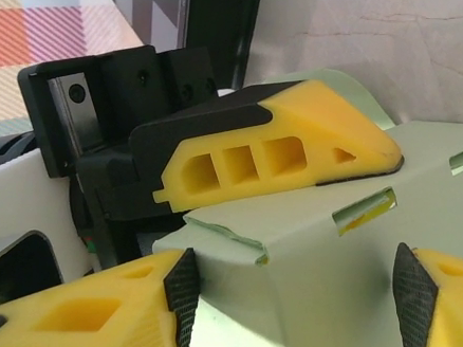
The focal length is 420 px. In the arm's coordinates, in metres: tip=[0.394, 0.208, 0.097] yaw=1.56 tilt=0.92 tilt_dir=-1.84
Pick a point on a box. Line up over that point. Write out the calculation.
Box: pixel (296, 263)
Spot straight below the gripper: (296, 271)
Error right in the picture: about 0.005 m
Error up in the picture: about 0.007 m
Picture right, in the arm's axes = (cos(yaw), sin(yaw)) = (cos(1.56), sin(1.56)) = (0.011, 1.000)
Picture up, in the arm's axes = (-sin(yaw), cos(yaw)) = (-1.000, 0.011)
Move = error right * picture right + error up * picture up = 0.005 * (0.011, 1.000) + 0.007 * (-1.000, 0.011) = (-0.007, 0.005) m
Goal = tip + move = (0.394, 0.208) + (-0.007, 0.005) = (0.387, 0.213) m
Length of the move = sqrt((-0.007)^2 + 0.005^2) = 0.009 m
Lined up to begin with (within 0.02 m)? 0.009 < 0.02, so yes
